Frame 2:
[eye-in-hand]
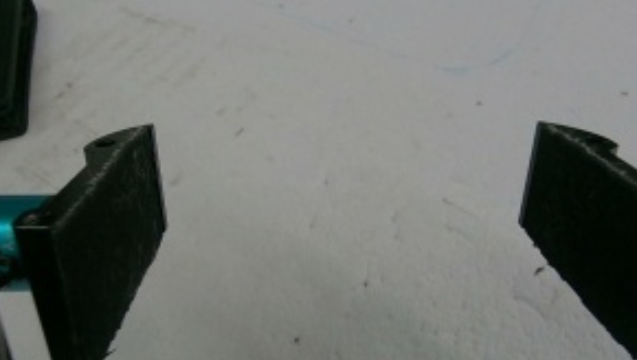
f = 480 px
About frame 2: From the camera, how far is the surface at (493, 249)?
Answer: 15.8 centimetres
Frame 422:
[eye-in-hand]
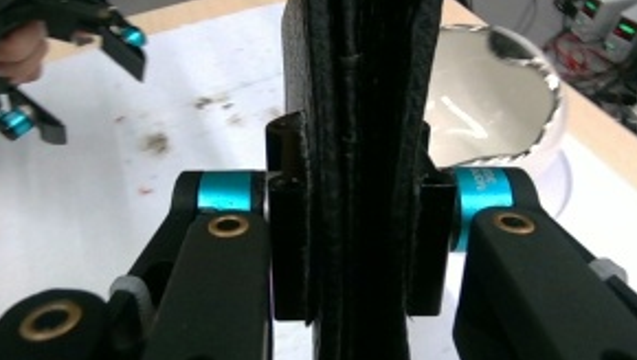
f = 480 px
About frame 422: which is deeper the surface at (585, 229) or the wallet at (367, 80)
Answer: the surface at (585, 229)
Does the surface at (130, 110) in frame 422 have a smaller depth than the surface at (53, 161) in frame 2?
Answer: nope
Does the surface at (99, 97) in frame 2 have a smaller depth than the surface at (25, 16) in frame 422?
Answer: yep
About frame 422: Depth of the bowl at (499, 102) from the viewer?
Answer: 33.2 centimetres
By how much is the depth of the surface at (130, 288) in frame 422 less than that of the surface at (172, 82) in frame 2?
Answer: 13.8 centimetres
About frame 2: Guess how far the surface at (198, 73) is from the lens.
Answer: 21.4 centimetres
